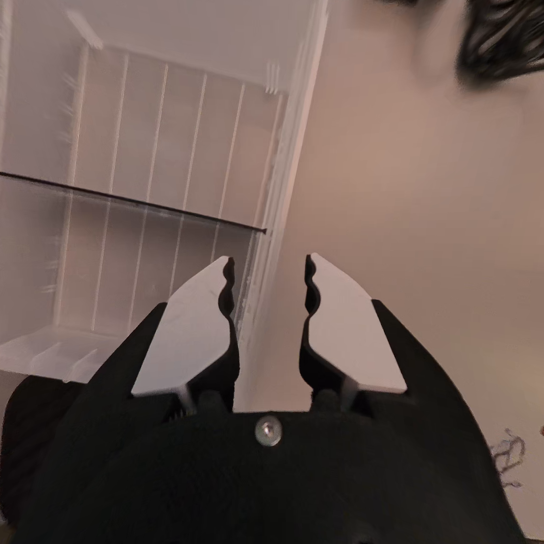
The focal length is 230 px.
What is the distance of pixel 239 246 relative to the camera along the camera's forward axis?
22.8 cm

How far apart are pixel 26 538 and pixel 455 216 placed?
32.1 centimetres

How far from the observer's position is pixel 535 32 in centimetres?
18.5

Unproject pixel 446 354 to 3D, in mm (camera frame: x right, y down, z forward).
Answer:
(199, 94, 260)

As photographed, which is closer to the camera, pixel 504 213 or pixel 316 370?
pixel 316 370

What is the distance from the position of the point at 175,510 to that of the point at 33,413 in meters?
0.294

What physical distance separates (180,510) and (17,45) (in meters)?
0.280

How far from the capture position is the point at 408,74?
21.4cm

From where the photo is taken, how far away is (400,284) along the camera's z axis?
0.797 feet

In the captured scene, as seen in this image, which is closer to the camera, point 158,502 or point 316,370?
point 158,502

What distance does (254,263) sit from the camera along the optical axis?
0.230m

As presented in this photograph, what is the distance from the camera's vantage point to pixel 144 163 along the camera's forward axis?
21.3 centimetres

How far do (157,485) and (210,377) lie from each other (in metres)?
0.026

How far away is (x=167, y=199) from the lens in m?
0.219

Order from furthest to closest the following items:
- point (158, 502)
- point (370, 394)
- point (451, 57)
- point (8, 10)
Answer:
point (451, 57) → point (8, 10) → point (370, 394) → point (158, 502)

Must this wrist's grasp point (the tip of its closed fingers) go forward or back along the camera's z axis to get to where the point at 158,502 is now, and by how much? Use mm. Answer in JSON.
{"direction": "back", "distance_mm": 104}

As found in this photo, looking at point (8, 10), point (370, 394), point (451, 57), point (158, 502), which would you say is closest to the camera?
point (158, 502)

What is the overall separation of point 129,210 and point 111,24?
0.144 m

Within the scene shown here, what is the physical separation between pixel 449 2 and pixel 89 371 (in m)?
0.451

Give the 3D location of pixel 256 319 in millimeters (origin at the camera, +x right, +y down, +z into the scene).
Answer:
(-12, 37, 177)

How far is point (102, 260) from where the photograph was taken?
0.222 metres

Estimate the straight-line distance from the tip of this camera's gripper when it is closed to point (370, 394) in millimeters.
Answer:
97

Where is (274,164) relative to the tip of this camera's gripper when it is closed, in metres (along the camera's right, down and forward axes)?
(0.004, -0.095, 0.073)

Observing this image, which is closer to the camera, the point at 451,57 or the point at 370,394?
the point at 370,394

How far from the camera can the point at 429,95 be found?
0.218m

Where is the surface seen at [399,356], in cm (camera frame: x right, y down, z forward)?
(4.0, 2.6, 7.1)

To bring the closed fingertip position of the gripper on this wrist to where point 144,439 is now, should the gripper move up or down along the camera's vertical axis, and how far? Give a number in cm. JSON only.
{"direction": "down", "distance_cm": 4.3}
